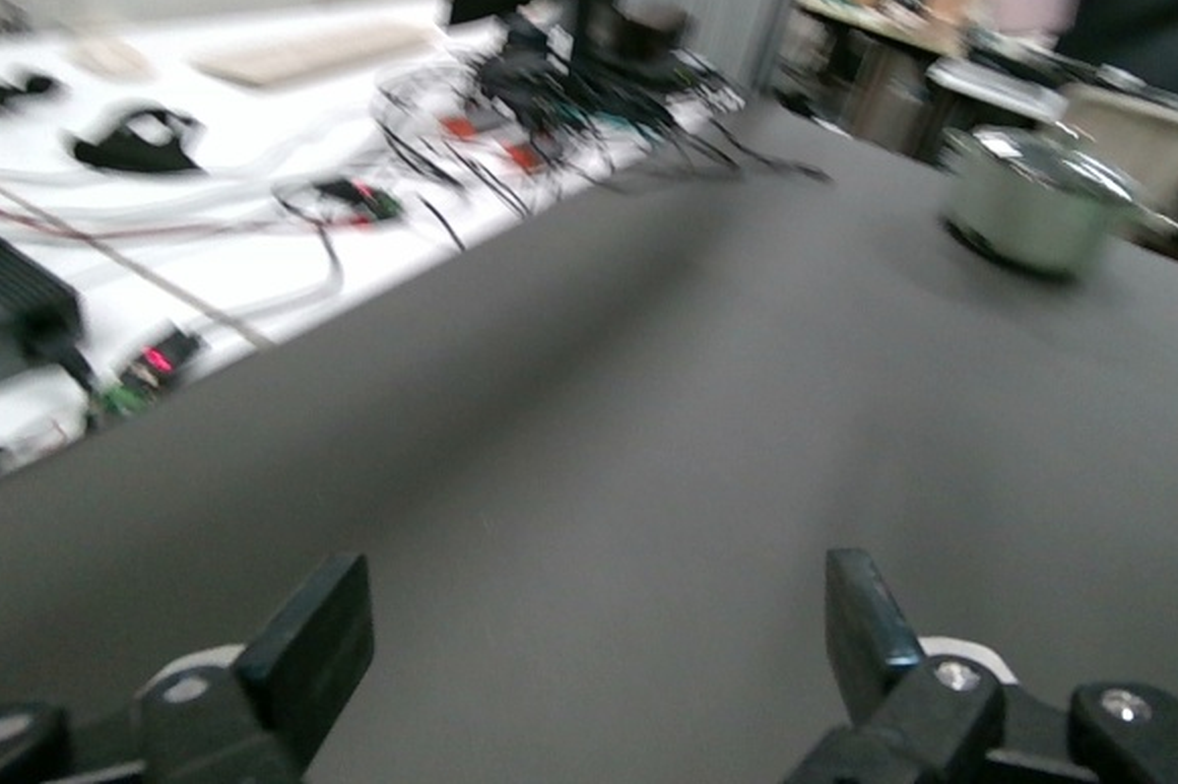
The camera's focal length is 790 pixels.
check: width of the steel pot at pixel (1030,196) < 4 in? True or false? false
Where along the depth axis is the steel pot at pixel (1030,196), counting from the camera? 109.2 cm
